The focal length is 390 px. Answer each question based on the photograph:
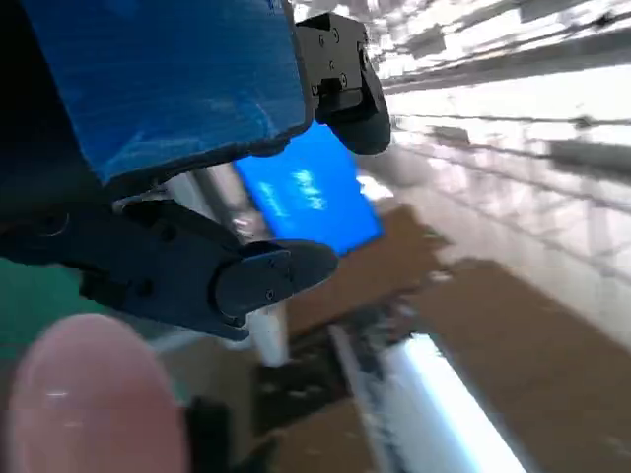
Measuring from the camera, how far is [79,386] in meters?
0.346

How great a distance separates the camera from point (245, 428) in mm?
2728

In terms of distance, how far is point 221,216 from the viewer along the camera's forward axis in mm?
1059

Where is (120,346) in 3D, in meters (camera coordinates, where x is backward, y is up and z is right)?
(-0.362, -0.101, -0.182)

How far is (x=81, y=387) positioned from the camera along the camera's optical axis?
13.65 inches

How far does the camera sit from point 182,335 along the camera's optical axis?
1547 mm

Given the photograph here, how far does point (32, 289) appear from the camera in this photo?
0.398 m

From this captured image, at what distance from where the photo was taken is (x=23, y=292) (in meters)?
0.384

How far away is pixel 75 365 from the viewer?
0.340 metres

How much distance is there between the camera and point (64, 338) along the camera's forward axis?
0.318 m

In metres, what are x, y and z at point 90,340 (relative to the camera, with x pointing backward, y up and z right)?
(-0.340, -0.090, -0.199)

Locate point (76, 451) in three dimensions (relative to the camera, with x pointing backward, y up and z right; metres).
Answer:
(-0.328, -0.183, -0.204)
